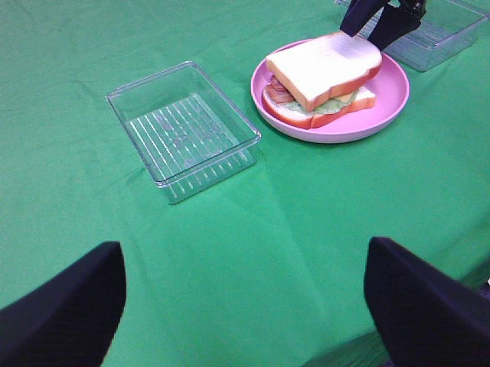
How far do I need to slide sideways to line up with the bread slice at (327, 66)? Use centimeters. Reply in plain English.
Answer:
The TCP must translate sideways to align with the bread slice at (327, 66), by 11.5 cm right.
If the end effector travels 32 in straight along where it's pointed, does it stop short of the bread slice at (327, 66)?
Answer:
no
